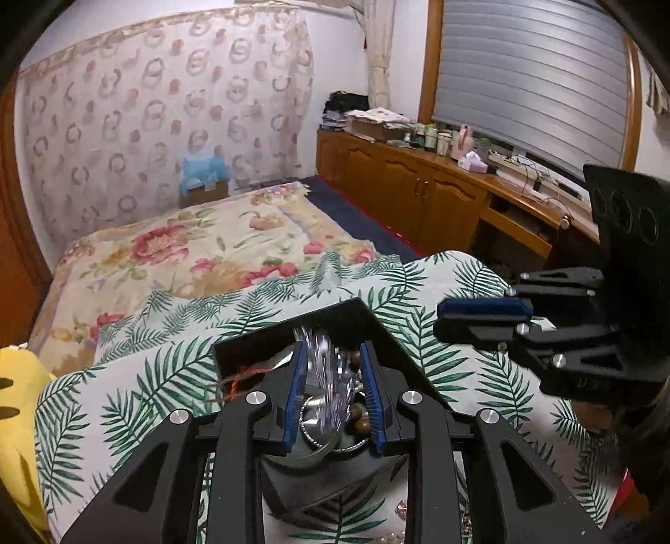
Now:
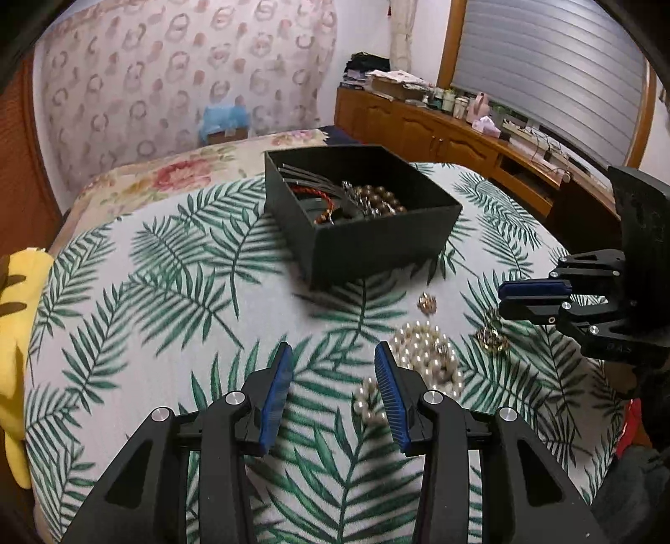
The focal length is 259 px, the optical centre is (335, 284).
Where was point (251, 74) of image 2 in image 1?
[228, 121]
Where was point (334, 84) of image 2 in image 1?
[314, 126]
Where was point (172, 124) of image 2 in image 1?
[152, 177]
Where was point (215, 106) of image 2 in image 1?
[194, 157]
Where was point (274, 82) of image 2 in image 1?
[252, 128]
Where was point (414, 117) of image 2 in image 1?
[396, 158]
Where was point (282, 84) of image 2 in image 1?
[260, 131]
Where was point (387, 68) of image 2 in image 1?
[367, 105]
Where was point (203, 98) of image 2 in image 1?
[181, 148]
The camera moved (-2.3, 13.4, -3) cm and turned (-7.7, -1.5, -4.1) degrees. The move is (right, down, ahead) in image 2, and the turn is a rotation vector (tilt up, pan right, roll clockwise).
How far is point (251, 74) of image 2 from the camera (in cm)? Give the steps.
Same point in image 1: (228, 121)
Lens distortion: too large to triangulate
Depth ~ 136.4 cm
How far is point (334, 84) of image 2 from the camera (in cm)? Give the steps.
Same point in image 1: (314, 126)
Lens distortion: too large to triangulate
Depth ~ 174.1 cm
